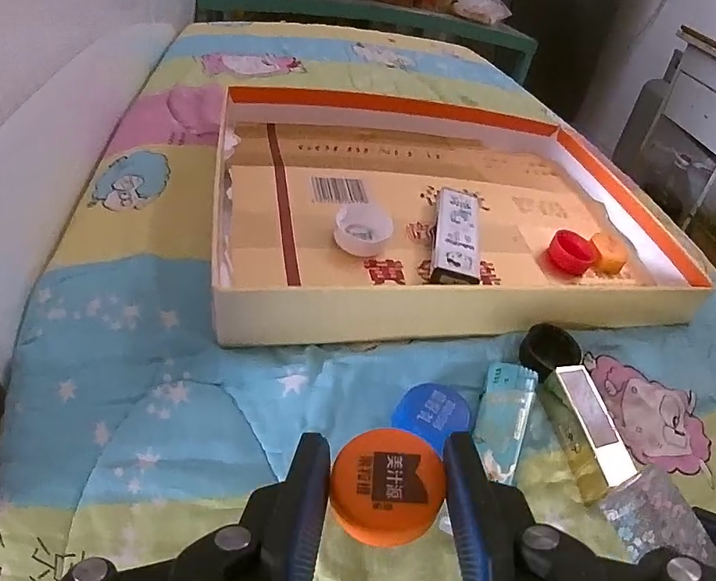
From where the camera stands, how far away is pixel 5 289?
17.6cm

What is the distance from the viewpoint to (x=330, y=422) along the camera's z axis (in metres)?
0.173

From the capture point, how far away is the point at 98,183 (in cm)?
27.0

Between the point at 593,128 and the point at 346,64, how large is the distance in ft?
7.165

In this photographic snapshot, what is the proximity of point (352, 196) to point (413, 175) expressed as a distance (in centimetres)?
6.0

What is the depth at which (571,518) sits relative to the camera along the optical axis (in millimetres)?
159

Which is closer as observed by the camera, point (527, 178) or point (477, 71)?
point (527, 178)

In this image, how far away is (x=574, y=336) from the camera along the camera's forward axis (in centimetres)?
23.1

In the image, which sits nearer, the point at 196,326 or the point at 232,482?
the point at 232,482

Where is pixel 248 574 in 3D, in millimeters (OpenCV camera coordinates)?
(-20, 49, 72)

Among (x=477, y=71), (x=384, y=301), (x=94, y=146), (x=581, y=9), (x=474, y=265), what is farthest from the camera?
(x=581, y=9)

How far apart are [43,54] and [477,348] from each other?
10.68 inches

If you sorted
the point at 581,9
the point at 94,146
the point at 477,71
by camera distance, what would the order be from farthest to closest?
the point at 581,9
the point at 477,71
the point at 94,146

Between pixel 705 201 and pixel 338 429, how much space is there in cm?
149.7

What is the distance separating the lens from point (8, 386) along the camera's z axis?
6.56 inches

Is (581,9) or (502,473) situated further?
(581,9)

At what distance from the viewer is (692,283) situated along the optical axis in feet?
0.883

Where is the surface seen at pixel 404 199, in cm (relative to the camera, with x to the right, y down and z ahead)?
(2.8, -5.6, 29.3)

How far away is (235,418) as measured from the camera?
0.558 feet

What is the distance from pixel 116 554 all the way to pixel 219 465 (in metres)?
0.049

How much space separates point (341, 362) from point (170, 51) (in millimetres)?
512

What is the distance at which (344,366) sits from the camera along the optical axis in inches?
7.38

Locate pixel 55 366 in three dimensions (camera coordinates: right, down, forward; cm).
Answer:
(-12.6, 2.9, 17.0)
